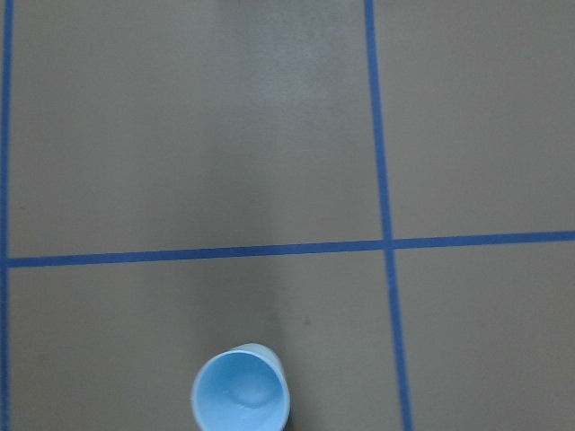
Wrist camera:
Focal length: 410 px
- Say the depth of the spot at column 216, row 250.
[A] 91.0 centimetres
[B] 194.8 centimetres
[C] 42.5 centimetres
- C
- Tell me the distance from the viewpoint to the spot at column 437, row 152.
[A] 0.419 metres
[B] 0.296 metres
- A
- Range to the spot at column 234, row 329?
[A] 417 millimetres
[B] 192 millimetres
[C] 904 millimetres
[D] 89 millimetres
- A
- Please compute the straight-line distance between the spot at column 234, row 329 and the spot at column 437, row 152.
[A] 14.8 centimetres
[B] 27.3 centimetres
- B
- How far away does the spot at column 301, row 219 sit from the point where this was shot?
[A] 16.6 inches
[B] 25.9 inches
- A
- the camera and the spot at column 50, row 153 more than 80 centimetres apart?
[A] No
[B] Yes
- A
